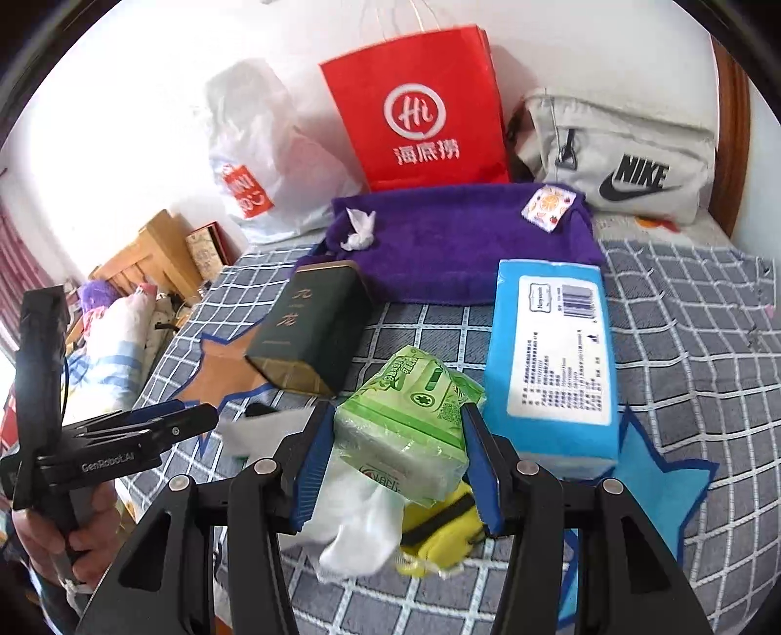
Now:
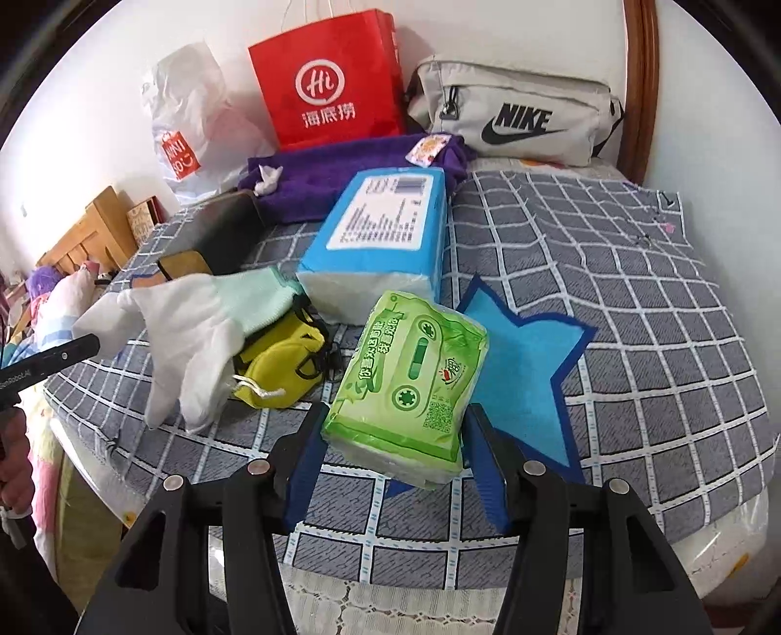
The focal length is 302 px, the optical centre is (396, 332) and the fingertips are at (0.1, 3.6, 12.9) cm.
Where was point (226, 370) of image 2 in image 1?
[393, 552]
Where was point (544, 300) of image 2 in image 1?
[687, 443]
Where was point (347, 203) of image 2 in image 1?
[514, 329]
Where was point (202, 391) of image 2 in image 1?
[360, 567]
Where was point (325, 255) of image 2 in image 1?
[507, 422]
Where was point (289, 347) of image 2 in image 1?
[469, 526]
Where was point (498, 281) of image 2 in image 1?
[645, 412]
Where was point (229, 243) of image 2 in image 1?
[339, 339]
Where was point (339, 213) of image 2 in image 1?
[508, 348]
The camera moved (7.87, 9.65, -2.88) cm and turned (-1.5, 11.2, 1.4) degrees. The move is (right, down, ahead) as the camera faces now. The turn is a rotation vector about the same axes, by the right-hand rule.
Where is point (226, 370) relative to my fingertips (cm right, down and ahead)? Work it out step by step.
Match in image 1: (393, 552)
Lens distortion: too large to triangulate
Depth by eye ≈ 16.5 cm
Right of the camera ≈ -10.6 cm
Down from the camera ≈ 2.4 cm
Offset = (right, down, depth) - fingertips = (-10.6, 2.4, 16.5) - (0.1, 3.6, 12.9) = (-10.7, -1.2, 3.6) cm
Between the fingers? no
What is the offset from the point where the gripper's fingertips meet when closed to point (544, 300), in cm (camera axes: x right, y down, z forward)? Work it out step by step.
Match in image 1: (687, 443)
Lens distortion: too large to triangulate
Depth by eye ≈ 20.4 cm
Right of the camera ≈ 11.0 cm
Down from the camera ≈ -2.4 cm
Offset = (right, down, depth) - fingertips = (11.0, -2.4, 20.4) - (0.1, 3.6, 12.9) = (10.9, -6.0, 7.5) cm
Between the fingers? no
